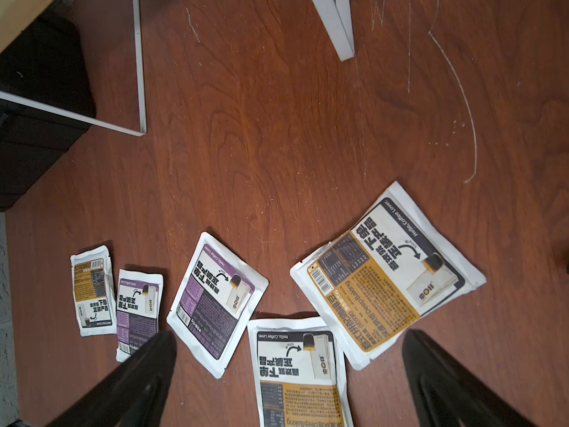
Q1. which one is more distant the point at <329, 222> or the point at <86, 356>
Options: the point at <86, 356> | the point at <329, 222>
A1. the point at <86, 356>

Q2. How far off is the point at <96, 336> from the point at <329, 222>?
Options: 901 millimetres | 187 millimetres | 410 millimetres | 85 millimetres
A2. 410 millimetres

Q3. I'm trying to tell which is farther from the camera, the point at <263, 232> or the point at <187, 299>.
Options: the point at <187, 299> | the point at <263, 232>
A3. the point at <187, 299>

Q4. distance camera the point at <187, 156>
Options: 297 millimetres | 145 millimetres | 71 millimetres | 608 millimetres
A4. 297 millimetres

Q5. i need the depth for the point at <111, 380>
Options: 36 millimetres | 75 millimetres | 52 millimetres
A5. 75 millimetres

